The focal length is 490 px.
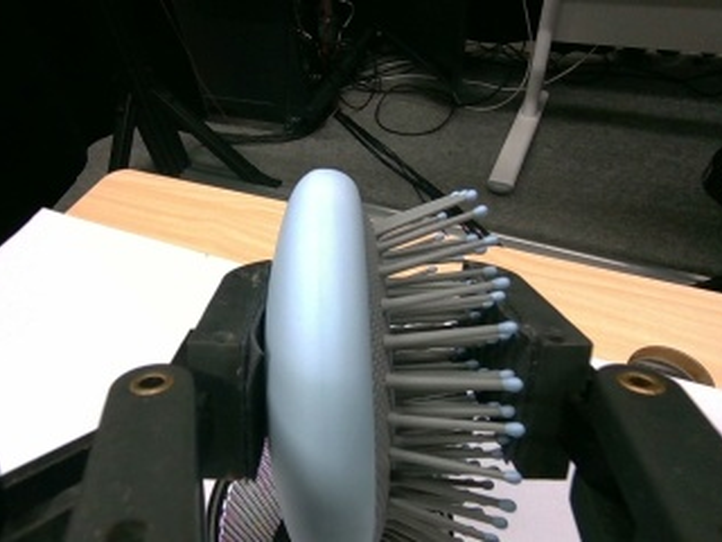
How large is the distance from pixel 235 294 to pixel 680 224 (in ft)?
4.75

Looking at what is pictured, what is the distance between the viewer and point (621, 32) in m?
1.32

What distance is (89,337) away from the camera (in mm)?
356

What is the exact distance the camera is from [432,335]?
0.281ft

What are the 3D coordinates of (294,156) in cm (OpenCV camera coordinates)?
(-21.8, -36.9, 158.1)

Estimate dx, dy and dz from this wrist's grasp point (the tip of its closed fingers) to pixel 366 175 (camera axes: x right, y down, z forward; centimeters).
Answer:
(1.4, -29.8, 138.5)

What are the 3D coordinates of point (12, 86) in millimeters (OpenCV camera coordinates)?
(-825, -436, 1096)

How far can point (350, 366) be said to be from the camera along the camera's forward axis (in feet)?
0.23

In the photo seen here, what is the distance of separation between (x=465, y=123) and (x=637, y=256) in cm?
67.7

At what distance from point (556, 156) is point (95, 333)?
1.41m

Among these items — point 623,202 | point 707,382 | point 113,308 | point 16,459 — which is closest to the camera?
point 16,459

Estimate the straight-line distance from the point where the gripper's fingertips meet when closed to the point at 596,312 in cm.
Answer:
30.4

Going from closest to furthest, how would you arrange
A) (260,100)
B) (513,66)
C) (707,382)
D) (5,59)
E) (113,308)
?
(707,382) < (113,308) < (5,59) < (260,100) < (513,66)

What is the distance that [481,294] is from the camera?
89 millimetres

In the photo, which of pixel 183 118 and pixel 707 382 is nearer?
pixel 707 382

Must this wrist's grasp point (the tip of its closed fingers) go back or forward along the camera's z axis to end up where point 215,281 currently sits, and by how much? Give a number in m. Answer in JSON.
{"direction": "forward", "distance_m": 0.273}

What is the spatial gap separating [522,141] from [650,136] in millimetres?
385

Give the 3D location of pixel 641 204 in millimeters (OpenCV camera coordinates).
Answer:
(730, -174, 1329)

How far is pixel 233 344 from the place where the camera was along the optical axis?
7.1 centimetres

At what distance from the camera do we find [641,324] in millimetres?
356

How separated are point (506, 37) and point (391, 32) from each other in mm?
404

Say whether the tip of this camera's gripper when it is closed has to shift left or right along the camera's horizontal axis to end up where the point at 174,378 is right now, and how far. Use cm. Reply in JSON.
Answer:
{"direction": "left", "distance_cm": 2.7}

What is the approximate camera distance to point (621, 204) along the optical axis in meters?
1.33

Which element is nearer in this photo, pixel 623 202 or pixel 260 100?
pixel 623 202

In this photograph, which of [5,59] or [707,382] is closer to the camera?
[707,382]

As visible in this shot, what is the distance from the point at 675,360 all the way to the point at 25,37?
1.40 metres

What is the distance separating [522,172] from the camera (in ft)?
4.73
